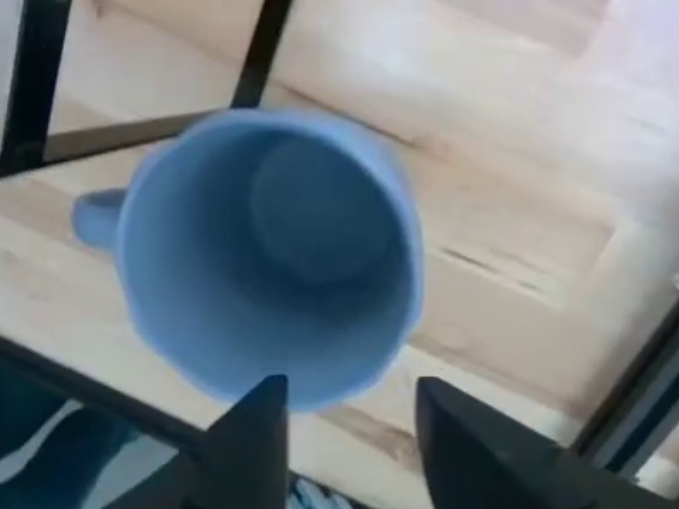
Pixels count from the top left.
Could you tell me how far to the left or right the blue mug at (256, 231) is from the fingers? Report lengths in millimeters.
35 mm to the left, more or less.
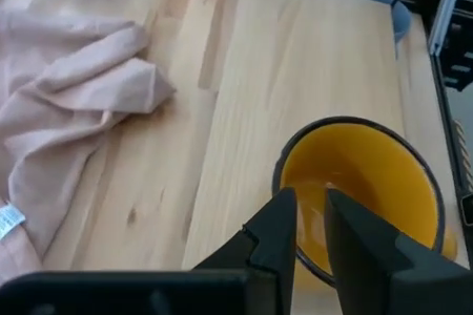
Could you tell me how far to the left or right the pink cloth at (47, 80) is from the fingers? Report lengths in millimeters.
295 mm to the left, more or less.
